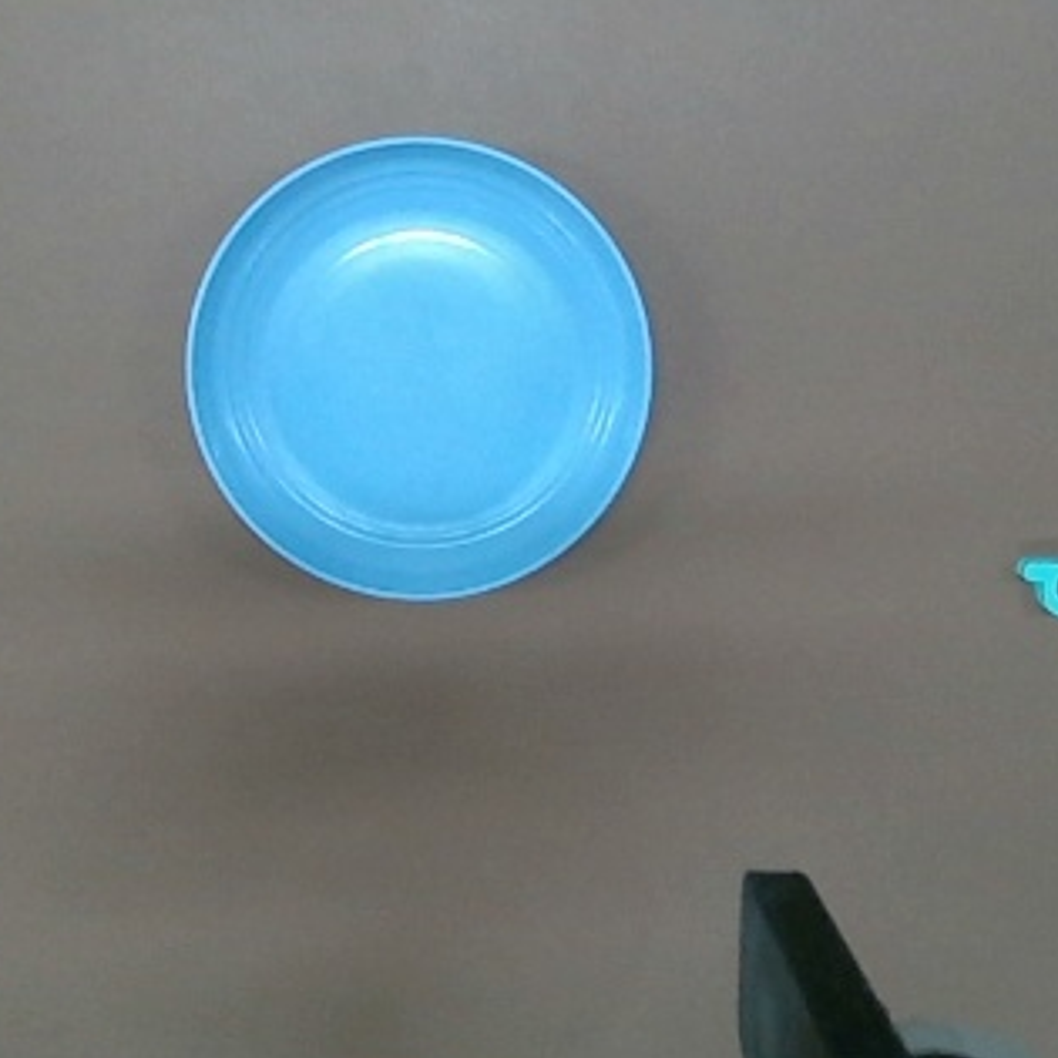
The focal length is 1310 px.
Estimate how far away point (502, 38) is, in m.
0.556
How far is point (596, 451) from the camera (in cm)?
56.4
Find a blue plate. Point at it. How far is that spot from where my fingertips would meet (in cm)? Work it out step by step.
Where the fingertips would meet: at (362, 903), depth ~ 16.4 cm
Blue plate: at (421, 330), depth ~ 56.6 cm
Forward = object depth - fingertip depth = 56.6 - 16.4 = 40.2 cm
Right of the fingertips ~ 0.1 cm
Down from the fingertips ~ -9.7 cm
Total distance = sqrt(forward**2 + right**2 + down**2) = sqrt(40.2**2 + 0.1**2 + (-9.7)**2) = 41.4 cm
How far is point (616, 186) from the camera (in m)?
0.565
